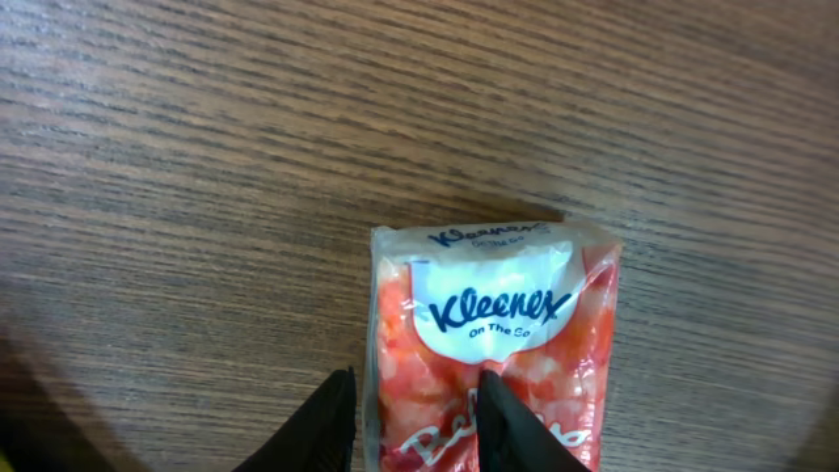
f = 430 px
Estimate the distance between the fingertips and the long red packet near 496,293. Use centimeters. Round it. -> 3 centimeters.
